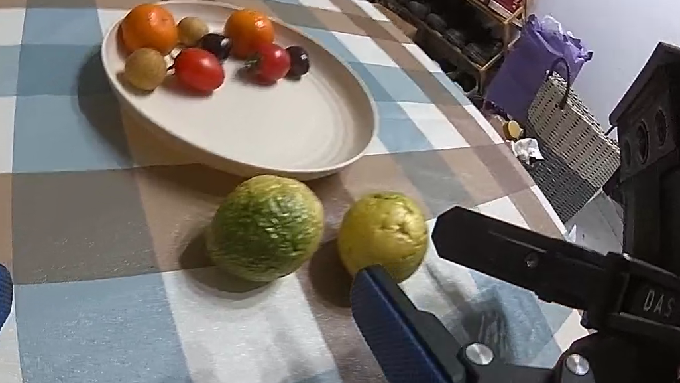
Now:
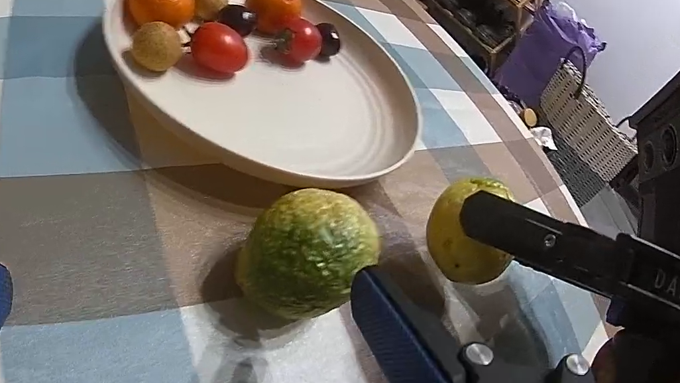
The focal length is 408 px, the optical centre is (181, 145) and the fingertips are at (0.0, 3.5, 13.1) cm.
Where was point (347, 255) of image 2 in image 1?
[292, 223]
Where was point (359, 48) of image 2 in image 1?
[326, 67]
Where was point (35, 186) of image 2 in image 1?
[45, 180]
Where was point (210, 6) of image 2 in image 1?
[193, 34]
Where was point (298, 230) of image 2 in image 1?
[251, 202]
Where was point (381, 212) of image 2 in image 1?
[340, 204]
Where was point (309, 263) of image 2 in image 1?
[260, 228]
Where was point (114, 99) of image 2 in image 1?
[111, 112]
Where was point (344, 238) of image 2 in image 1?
[289, 209]
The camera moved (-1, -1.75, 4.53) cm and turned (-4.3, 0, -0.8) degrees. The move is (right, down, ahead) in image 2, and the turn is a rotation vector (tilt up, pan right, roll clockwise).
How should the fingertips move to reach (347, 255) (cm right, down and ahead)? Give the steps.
Match in image 1: (292, 223)
Lens distortion: too large to triangulate
Depth by eye ≈ 13.7 cm
Right of the camera ≈ 6.1 cm
Down from the camera ≈ 4.0 cm
From the fingertips = (right, down, depth) − fingertips = (6.1, 4.0, 13.7) − (0.0, 3.5, 13.1) = (6.1, 0.5, 0.6) cm
Would the fingertips close on that exact spot? no
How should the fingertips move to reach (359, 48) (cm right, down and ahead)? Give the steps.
Match in image 1: (326, 67)
Lens distortion: too large to triangulate
Depth by eye ≈ 31.6 cm
Right of the camera ≈ 15.1 cm
Down from the camera ≈ -8.2 cm
From the fingertips = (right, down, depth) − fingertips = (15.1, -8.2, 31.6) − (0.0, 3.5, 13.1) = (15.1, -11.7, 18.5) cm
Would the fingertips close on that exact spot? no
